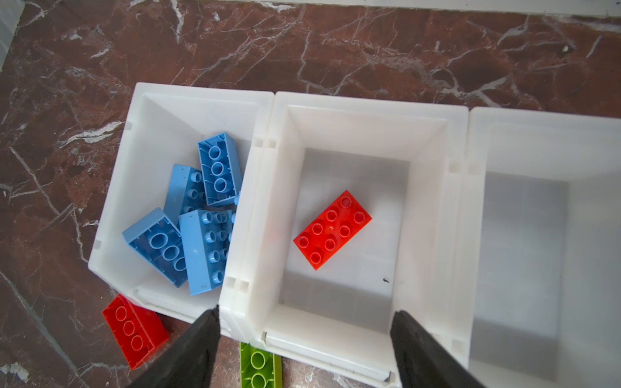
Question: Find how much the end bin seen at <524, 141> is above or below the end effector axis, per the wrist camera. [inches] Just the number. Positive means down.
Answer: -2.2

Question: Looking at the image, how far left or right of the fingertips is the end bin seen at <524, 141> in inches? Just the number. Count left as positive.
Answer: -5.3

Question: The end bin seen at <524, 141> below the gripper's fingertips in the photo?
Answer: no

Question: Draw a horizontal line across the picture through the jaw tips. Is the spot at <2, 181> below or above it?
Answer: above

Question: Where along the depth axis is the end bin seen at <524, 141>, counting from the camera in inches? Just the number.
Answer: 5.1

